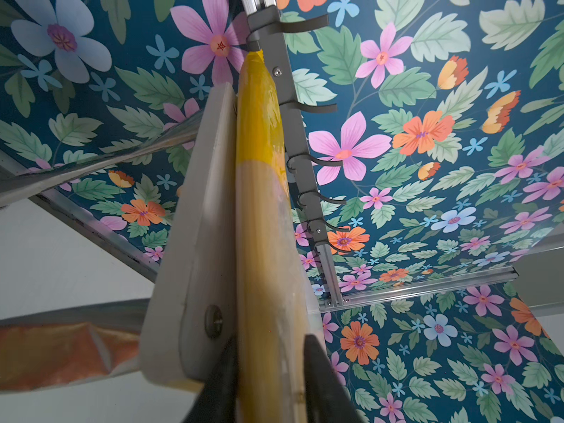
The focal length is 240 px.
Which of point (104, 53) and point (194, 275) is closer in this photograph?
point (194, 275)

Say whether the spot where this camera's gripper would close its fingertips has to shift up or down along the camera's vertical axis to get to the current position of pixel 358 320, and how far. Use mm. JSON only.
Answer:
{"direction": "down", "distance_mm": 296}

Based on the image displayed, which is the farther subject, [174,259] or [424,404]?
[424,404]

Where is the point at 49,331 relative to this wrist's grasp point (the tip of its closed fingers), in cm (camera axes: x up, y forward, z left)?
(0.3, 0.6, 9.8)

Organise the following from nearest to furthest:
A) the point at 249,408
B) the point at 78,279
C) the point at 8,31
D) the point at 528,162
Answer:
the point at 249,408, the point at 8,31, the point at 78,279, the point at 528,162

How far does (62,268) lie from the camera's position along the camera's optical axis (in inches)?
11.65

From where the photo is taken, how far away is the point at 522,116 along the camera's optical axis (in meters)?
0.35

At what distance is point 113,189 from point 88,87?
169 millimetres

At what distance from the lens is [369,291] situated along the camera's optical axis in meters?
0.82

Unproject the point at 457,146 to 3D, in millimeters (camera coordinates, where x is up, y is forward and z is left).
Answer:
(97, 387, -279)

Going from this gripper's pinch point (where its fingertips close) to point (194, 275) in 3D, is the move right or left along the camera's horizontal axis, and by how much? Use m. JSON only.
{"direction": "left", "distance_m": 0.029}

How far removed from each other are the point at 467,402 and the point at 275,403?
2.775 ft

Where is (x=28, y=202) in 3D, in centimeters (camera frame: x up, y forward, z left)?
(1.0, 27.6, 30.9)

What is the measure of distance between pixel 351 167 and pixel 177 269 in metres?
0.37

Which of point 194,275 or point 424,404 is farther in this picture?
point 424,404

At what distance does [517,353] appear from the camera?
656mm

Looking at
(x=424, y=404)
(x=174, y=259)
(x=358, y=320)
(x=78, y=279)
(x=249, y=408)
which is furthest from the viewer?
(x=358, y=320)

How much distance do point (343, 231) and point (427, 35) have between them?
1.189 feet

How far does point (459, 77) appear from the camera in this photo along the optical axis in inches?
12.12

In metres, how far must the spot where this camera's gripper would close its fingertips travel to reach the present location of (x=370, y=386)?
0.79

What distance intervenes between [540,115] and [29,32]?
25.55 inches

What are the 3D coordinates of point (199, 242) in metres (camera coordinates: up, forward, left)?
(-0.012, 0.095, 0.034)

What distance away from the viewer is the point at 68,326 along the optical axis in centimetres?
9.8

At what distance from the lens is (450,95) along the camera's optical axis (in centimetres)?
32.5

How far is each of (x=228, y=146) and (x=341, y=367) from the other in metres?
0.12

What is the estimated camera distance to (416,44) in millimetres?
277

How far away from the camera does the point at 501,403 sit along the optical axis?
0.61 meters
